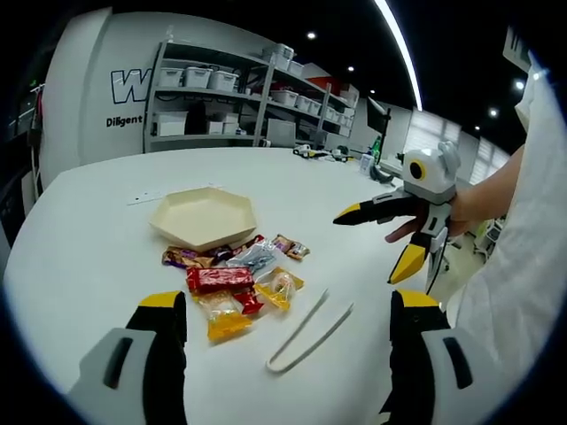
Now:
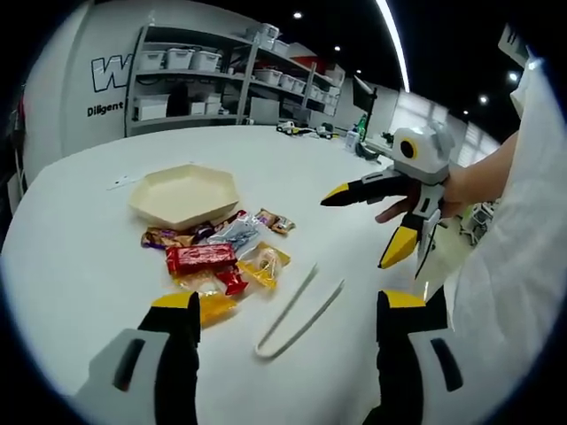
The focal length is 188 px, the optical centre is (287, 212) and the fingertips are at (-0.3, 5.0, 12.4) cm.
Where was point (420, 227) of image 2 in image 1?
[428, 244]
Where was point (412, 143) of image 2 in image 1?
[420, 165]
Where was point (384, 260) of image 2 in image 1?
[394, 276]
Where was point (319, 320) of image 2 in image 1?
[329, 340]
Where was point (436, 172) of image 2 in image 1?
[443, 192]
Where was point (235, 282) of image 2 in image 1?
[251, 302]
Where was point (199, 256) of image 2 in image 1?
[219, 277]
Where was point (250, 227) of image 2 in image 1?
[267, 253]
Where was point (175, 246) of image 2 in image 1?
[196, 267]
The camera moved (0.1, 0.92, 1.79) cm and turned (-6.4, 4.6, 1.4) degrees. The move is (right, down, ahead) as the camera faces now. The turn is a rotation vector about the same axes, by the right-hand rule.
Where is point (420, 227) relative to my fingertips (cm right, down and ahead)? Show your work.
Same point in image 1: (428, 244)
Lens distortion: too large to triangulate
Estimated depth ≈ 15.6 cm
Right of the camera ≈ 13.6 cm
Down from the camera ≈ 1.5 cm
From the fingertips = (right, down, depth) - fingertips = (13.6, 1.5, 15.6) - (-0.3, 5.0, 12.4) = (13.9, -3.5, 3.2) cm
Between the fingers? no
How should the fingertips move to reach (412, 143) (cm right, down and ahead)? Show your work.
Same point in image 1: (420, 165)
Lens distortion: large, but it has little effect on this depth
Without the rotation = (420, 165) rotated by (6.4, -4.6, -1.4) degrees = (401, 142)
Disparity in x = 401 - 412 = -11 px
Pixels from centre = 401 - 287 = 114 px
Depth = (focal length * move right - pixels from centre * move ahead) / disparity = (188 * 0.1 - 114 * 1.79) / (-11) = (18.8 - 204.06) / (-11) = -185.26 / (-11) = 16.8 cm
Right of the camera ≈ 14.2 cm
Down from the camera ≈ -7.7 cm
From the fingertips = (right, down, depth) - fingertips = (14.2, -7.7, 16.8) - (-0.3, 5.0, 12.4) = (14.5, -12.7, 4.4) cm
Between the fingers? no
